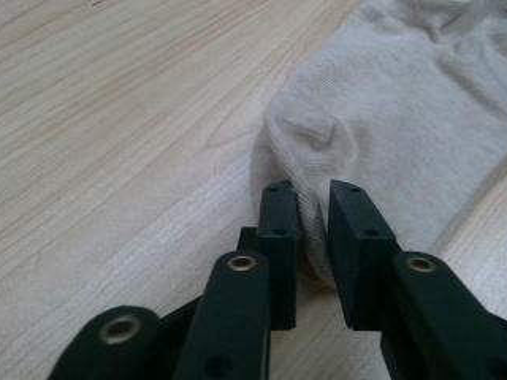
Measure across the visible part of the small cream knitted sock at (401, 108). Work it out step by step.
Real span ≈ 7.9 cm
Endpoints: (321, 47), (489, 175)
Span in the image = √((489 - 321)² + (175 - 47)²) = 211 px
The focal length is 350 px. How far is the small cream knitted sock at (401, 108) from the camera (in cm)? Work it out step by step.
Distance = focal length × real span / span in the image = 350 × 7.9 / 211 = 13.1 cm
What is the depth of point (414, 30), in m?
0.153
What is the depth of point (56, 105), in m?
0.150
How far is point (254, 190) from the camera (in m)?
0.132
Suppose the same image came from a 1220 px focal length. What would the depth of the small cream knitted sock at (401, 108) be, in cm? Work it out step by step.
Distance = focal length × real span / span in the image = 1220 × 7.9 / 211 = 45.7 cm
